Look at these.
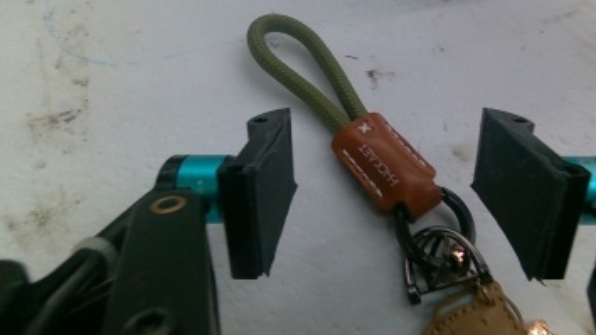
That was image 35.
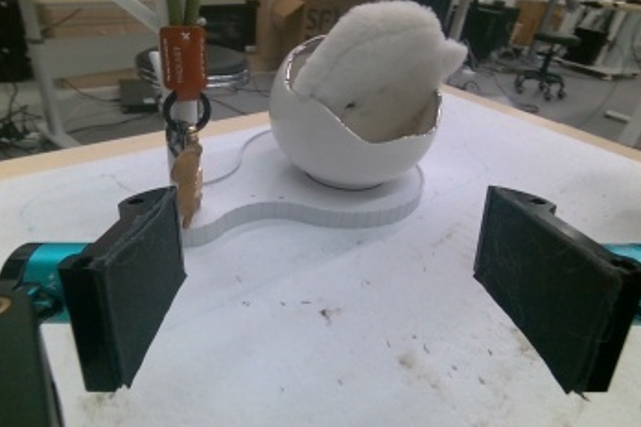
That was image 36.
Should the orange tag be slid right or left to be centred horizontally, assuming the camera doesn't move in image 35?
left
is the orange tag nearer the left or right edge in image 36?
left
